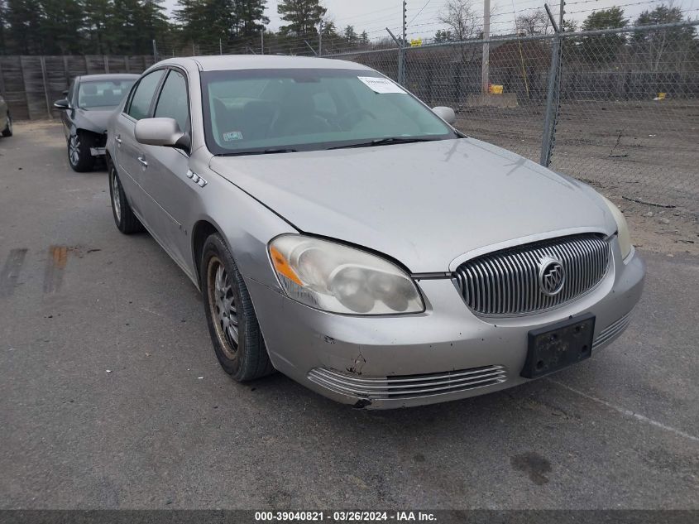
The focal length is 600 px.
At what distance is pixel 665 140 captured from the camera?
1470 cm

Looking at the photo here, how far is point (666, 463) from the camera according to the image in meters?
2.44

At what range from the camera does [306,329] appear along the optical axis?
2320 mm

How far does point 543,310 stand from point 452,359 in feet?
1.56

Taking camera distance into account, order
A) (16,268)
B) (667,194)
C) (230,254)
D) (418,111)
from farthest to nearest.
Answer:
(667,194)
(16,268)
(418,111)
(230,254)

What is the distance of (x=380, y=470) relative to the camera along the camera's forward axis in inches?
95.0

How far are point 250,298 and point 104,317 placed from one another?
1.70 metres

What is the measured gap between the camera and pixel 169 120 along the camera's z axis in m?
3.49

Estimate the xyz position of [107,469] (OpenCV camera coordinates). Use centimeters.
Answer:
(-96, 83, 240)

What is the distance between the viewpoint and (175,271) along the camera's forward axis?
4785 mm

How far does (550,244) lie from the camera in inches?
99.0

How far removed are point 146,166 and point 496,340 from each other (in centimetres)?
295

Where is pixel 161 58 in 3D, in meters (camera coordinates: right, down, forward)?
(-6.69, -7.25, 21.48)

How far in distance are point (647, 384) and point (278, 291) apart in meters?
1.97

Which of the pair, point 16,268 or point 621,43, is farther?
point 621,43

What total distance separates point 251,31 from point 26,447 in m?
46.2

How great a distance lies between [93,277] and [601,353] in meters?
3.67

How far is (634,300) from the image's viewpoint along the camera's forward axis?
9.25 ft

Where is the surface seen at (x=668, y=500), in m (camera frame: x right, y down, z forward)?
(1.18, 0.88, 2.23)

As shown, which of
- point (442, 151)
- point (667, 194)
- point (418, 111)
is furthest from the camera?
point (667, 194)

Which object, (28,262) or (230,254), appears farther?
(28,262)

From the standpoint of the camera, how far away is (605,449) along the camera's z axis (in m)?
2.53

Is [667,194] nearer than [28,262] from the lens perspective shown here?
No
